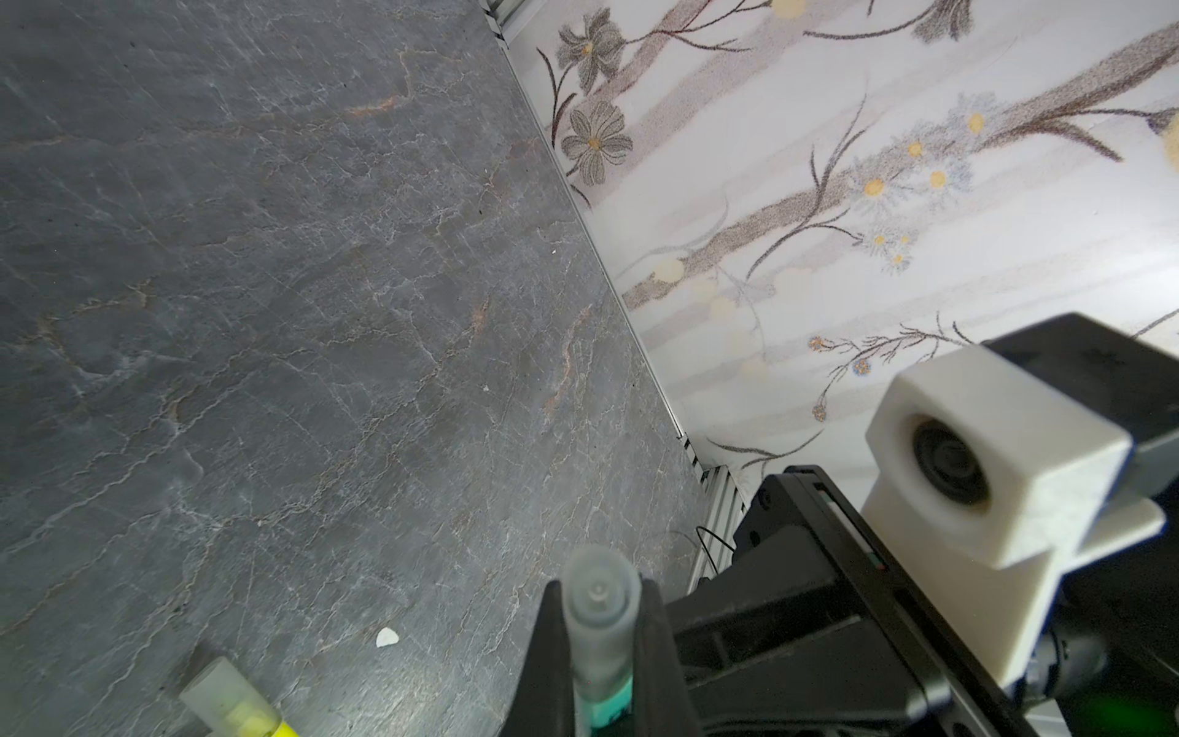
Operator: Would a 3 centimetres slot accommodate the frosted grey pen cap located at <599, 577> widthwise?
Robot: yes
